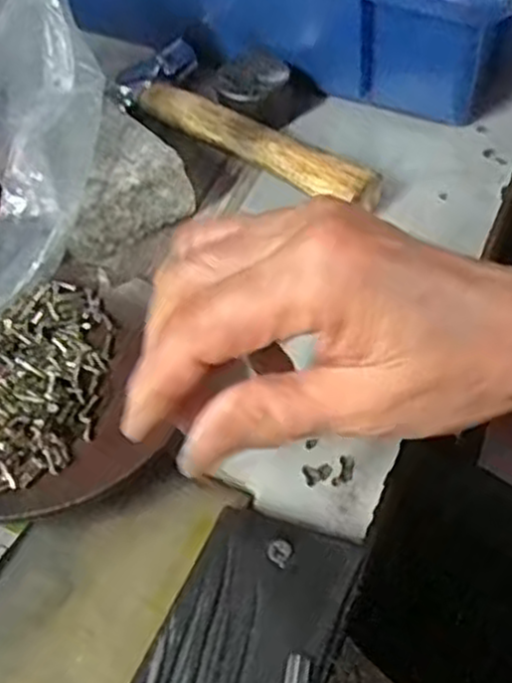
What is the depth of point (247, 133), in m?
0.361
